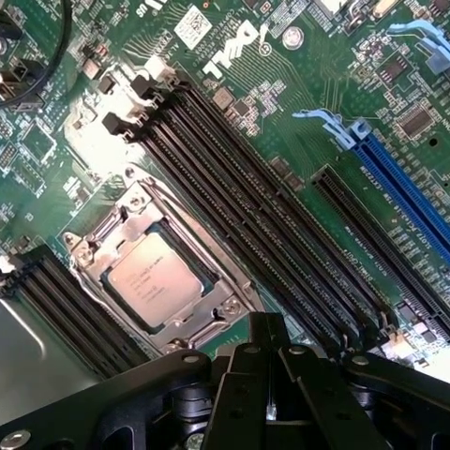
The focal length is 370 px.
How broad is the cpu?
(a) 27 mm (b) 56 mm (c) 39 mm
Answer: (c)
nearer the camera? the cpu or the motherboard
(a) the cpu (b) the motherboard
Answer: (b)
